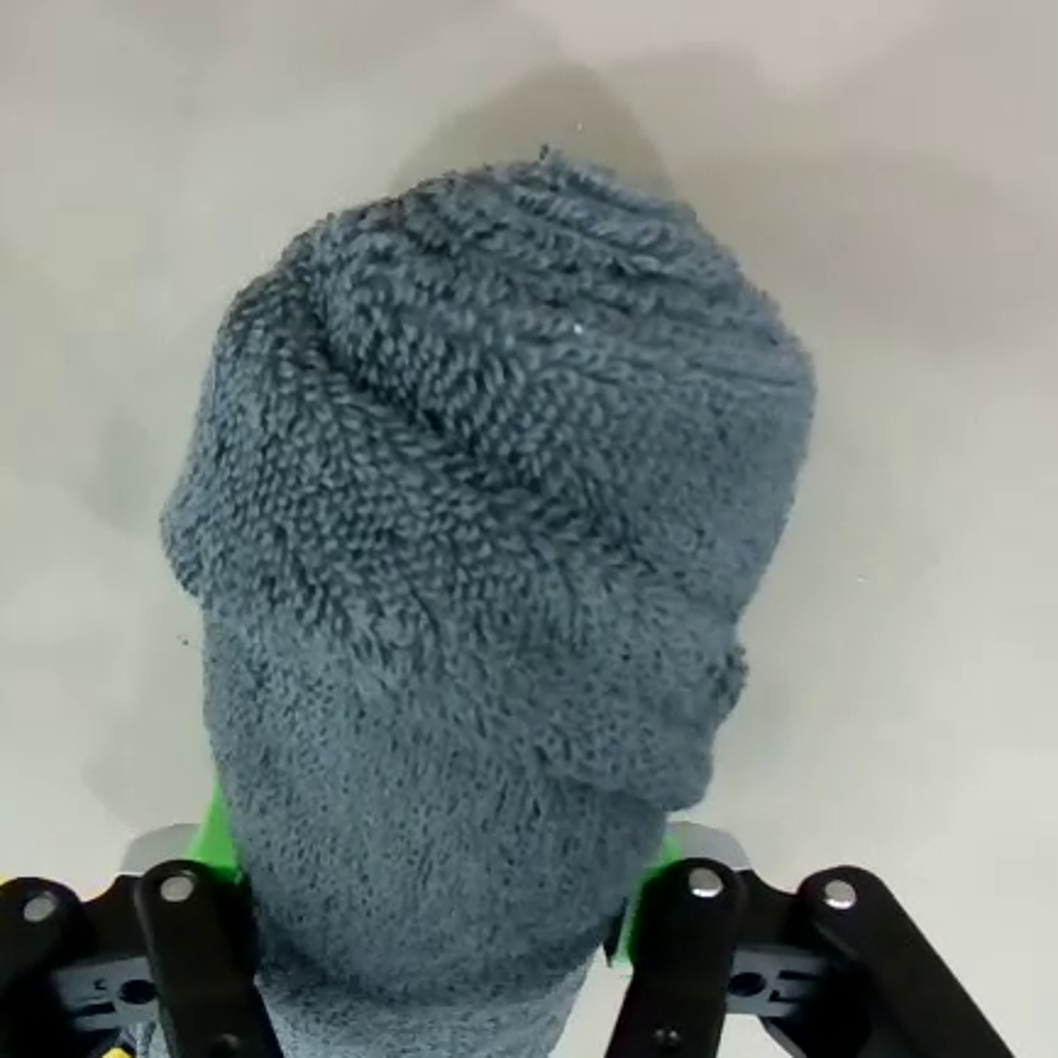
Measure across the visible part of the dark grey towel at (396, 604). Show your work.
Real span ~ 6.7 cm
Edges: (163, 541), (739, 697)
Span in the image = sqrt((739 - 163)**2 + (697 - 541)**2) = 597 px
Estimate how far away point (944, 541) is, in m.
0.139
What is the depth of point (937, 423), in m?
0.129
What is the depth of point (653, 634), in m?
0.086
